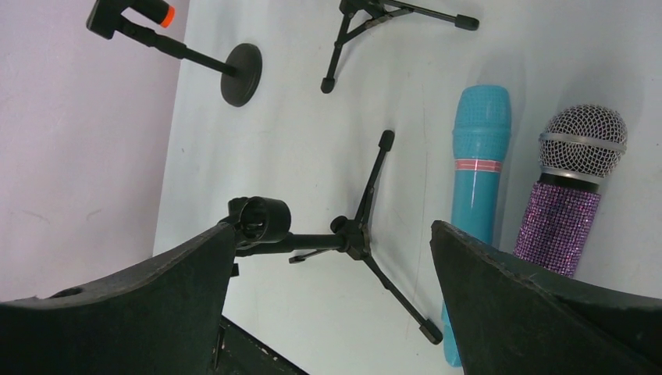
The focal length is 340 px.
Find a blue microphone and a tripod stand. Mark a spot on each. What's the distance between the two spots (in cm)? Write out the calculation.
Blue microphone: pixel (481, 132), depth: about 26.8 cm
Tripod stand: pixel (465, 23), depth: about 31.4 cm
Gap across the image: about 11.1 cm
Depth gap = 31.4 - 26.8 = 4.6 cm
Straight-line distance = sqrt(gap across the image^2 + depth gap^2) = sqrt(11.1^2 + 4.6^2) = 12.0 cm
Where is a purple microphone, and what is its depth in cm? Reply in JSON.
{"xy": [585, 136], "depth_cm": 21.5}
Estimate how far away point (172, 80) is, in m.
0.84
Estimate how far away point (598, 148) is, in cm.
21.2
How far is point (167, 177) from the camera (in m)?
0.78
